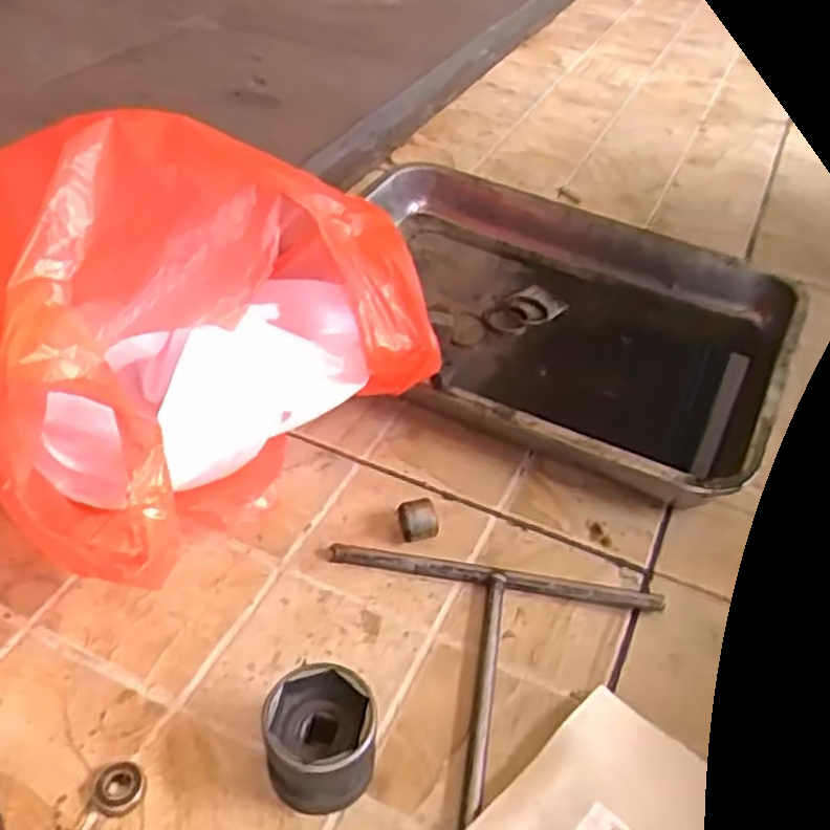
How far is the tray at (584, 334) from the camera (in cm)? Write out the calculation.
Edge pixels: (364, 194), (801, 332)
Physical size ≈ 37.5 cm
Apparent size = √((801 - 364)² + (332 - 194)²) = 458 px
Focal length ≈ 810 px
Distance from the camera = focal length × physical size / apparent size = 810 × 37.5 / 458 = 66.3 cm
